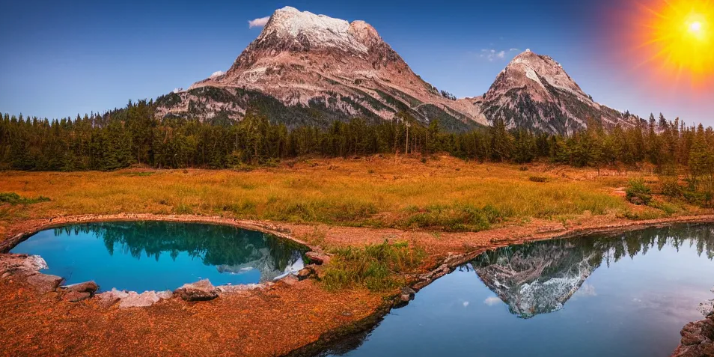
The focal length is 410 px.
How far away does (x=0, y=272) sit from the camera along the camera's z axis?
14612 millimetres

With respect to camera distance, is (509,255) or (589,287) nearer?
(589,287)

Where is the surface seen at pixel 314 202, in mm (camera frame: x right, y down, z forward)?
(-3087, 1756, 29746)

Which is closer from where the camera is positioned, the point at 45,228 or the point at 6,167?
the point at 45,228

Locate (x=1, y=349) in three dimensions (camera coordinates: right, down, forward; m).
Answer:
(-8.21, 3.96, 9.24)

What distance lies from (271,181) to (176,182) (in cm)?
975

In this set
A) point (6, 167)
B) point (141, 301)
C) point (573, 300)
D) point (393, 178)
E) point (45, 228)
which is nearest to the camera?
point (141, 301)

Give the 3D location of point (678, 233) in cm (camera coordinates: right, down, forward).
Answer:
(2093, 362, 2710)

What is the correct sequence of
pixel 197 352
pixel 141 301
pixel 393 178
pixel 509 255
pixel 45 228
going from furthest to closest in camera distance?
pixel 393 178, pixel 45 228, pixel 509 255, pixel 141 301, pixel 197 352

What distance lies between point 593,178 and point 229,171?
56.2 m

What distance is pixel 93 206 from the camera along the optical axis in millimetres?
29511

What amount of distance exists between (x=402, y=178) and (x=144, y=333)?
44.6 metres

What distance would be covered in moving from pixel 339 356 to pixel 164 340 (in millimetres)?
4374

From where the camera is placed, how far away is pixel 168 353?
31.1 ft

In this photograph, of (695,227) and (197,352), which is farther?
(695,227)

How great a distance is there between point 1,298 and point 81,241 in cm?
1267

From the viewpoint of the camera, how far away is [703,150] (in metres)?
52.1

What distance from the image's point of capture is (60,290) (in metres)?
13.1

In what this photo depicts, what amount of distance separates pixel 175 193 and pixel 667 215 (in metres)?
39.0

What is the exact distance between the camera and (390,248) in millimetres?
17620

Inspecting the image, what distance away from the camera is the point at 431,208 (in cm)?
2772

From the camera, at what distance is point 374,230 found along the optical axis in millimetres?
23706

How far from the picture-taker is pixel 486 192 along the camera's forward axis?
3475cm
